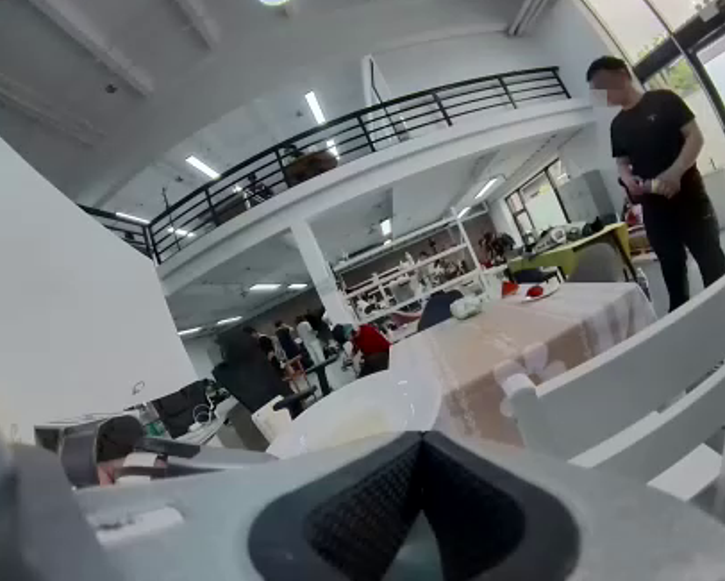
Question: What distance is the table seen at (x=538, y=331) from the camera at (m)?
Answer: Approx. 0.536 m

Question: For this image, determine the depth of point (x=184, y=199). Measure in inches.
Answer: Approx. 154.8 in

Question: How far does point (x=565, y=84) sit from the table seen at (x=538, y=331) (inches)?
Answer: Approx. 221.4 in

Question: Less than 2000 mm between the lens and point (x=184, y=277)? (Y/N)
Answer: N

